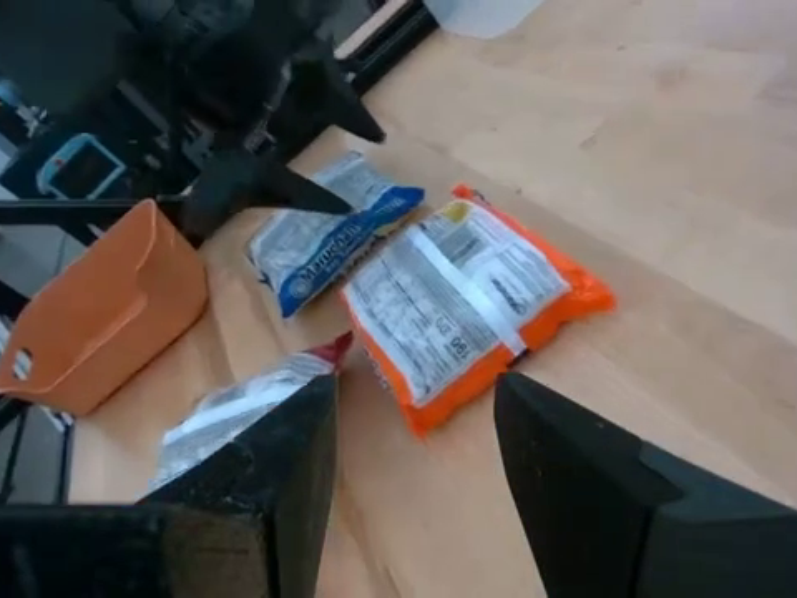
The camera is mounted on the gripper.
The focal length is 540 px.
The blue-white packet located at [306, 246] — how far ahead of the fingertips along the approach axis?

Approx. 27.7cm.

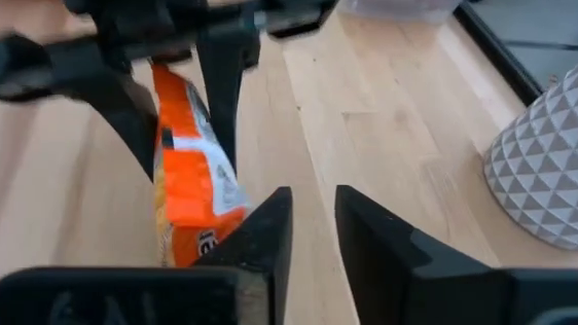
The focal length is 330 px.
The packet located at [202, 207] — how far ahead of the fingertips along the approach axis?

Approx. 0.8cm.

